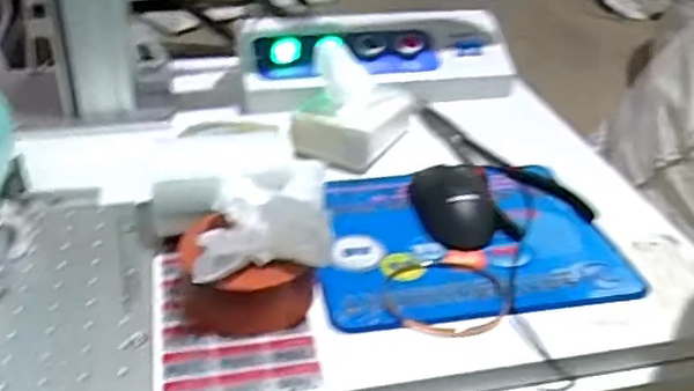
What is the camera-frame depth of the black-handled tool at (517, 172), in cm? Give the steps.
Edges: (419, 113), (594, 218)
Real size across the view ≈ 21.1 cm
Apparent size = √((594 − 419)² + (218 − 113)²) = 204 px
Focal length ≈ 730 px
Depth = focal length × real size / apparent size = 730 × 21.1 / 204 = 75.5 cm
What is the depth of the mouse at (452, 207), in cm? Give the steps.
Edges: (413, 207), (496, 207)
Real size across the view ≈ 7.6 cm
Apparent size = 496 − 413 = 83 px
Depth = focal length × real size / apparent size = 730 × 7.6 / 83 = 66.8 cm
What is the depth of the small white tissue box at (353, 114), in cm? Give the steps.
Edges: (343, 44), (304, 157)
Real size across the view ≈ 12.3 cm
Apparent size = √((343 − 304)² + (157 − 44)²) = 120 px
Depth = focal length × real size / apparent size = 730 × 12.3 / 120 = 74.8 cm
